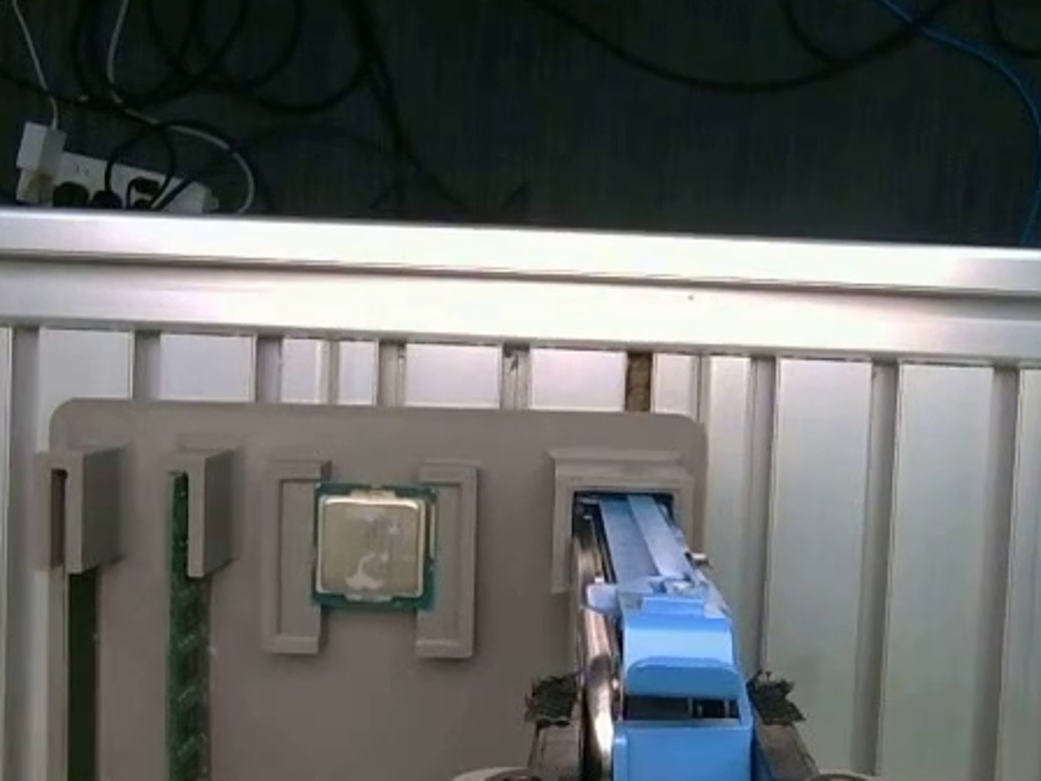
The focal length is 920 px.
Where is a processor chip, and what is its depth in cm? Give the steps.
Position in the image: (375, 531)
Endpoints: (372, 604), (376, 486)
Apparent size = sqrt((376 - 372)^2 + (604 - 486)^2) = 118 px
Actual size ≈ 3.6 cm
Distance = focal length * actual size / apparent size = 920 * 3.6 / 118 = 28.1 cm
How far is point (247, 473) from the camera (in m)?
0.283
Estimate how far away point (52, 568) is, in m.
0.267
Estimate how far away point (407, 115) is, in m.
1.119
